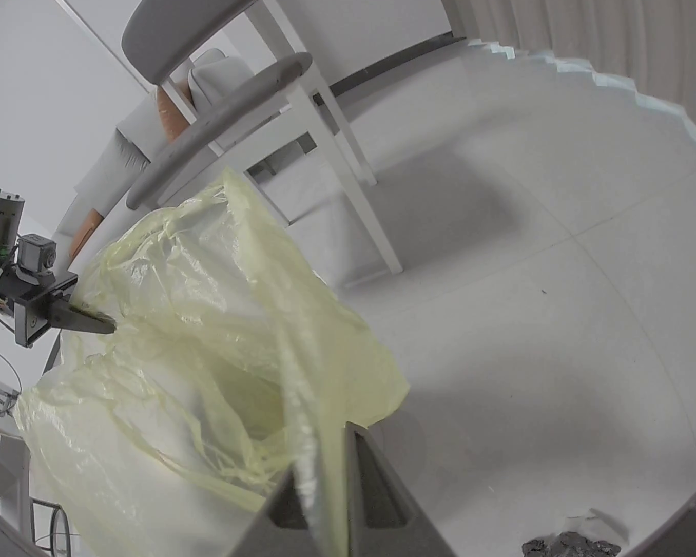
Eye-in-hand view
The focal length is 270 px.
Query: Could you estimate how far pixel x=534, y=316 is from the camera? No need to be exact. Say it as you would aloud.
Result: Thirty-nine centimetres.
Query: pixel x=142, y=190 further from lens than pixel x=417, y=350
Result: No.
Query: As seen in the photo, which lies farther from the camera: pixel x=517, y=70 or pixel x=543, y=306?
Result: Pixel x=517, y=70.
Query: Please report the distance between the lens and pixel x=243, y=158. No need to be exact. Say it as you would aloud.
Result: Thirty-six centimetres.
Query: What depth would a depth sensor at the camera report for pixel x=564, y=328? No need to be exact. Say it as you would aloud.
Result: Thirty-six centimetres.
